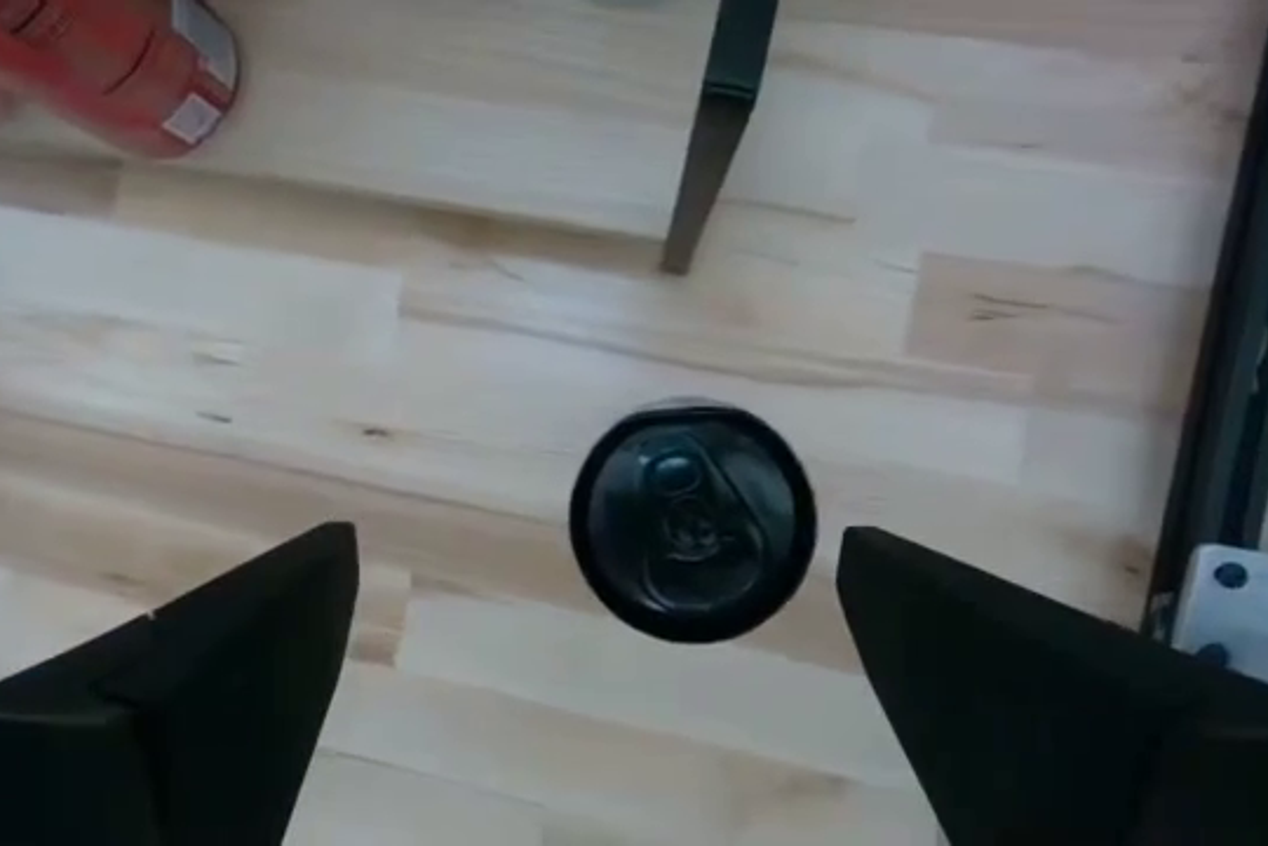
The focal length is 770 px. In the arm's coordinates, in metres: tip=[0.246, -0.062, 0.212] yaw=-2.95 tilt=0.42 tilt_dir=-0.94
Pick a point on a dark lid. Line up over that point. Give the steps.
Dark lid: at (693, 501)
Spot straight below the gripper: (631, 516)
Gap right in the image: about 0.014 m
Gap up in the image: about 0.003 m
Image right, in the arm's axes = (cos(yaw), sin(yaw)) = (cos(-2.95), sin(-2.95)) = (-0.982, -0.190)
Image up, in the arm's axes = (-sin(yaw), cos(yaw)) = (0.190, -0.982)
Move = gap right * image right + gap up * image up = 0.014 * (-0.982, -0.190) + 0.003 * (0.190, -0.982) = (-0.013, -0.006) m
Target = tip + move = (0.246, -0.062) + (-0.013, -0.006) = (0.233, -0.068) m
Distance to move = sqrt((-0.013)^2 + (-0.006)^2) = 0.014 m
Already lined up (within 0.02 m)? 0.014 < 0.02, so yes
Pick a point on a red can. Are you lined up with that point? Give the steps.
Red can: at (125, 62)
Spot straight below the gripper: (631, 516)
Gap right in the image: about -0.165 m
Gap up in the image: about 0.139 m
Image right, in the arm's axes = (cos(yaw), sin(yaw)) = (cos(-2.95), sin(-2.95)) = (-0.982, -0.190)
Image up, in the arm's axes = (-sin(yaw), cos(yaw)) = (0.190, -0.982)
Move = gap right * image right + gap up * image up = -0.165 * (-0.982, -0.190) + 0.139 * (0.190, -0.982) = (0.188, -0.105) m
Target = tip + move = (0.246, -0.062) + (0.188, -0.105) = (0.434, -0.167) m
Distance to move = sqrt(0.188^2 + (-0.105)^2) = 0.215 m
Lined up (within 0.02 m)? 0.215 >= 0.02, so no
